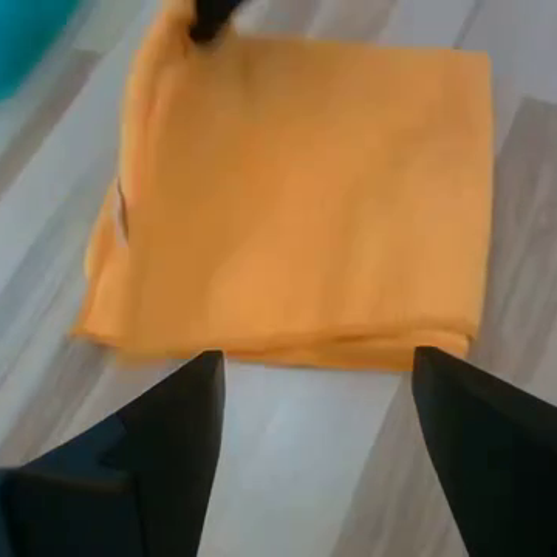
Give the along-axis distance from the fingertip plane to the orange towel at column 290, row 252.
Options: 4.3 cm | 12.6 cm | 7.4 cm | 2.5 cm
12.6 cm
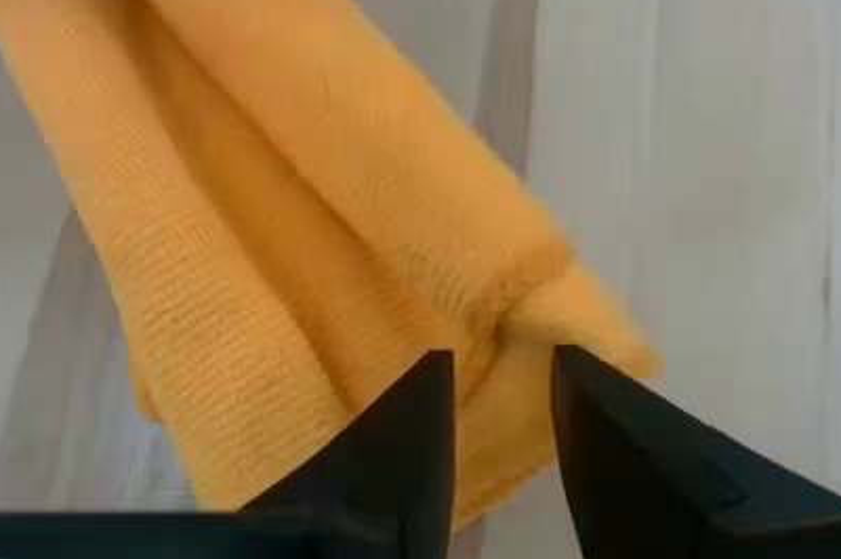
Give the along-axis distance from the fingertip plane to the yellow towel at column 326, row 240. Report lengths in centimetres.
1.9 cm
